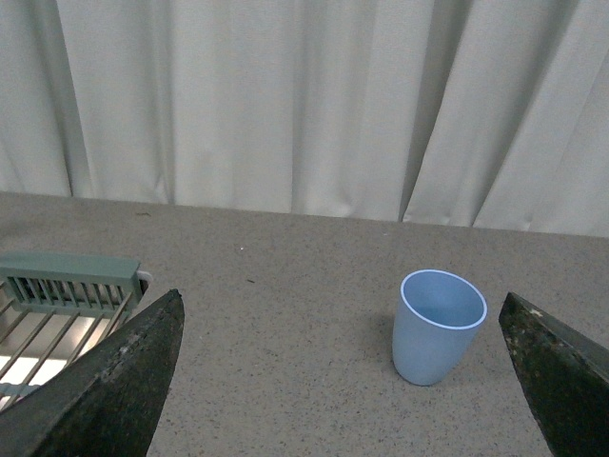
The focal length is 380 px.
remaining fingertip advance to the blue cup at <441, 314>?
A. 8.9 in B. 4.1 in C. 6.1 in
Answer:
A. 8.9 in
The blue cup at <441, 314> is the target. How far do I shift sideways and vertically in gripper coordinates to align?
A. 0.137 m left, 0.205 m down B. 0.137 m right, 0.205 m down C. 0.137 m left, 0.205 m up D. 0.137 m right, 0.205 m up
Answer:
B. 0.137 m right, 0.205 m down
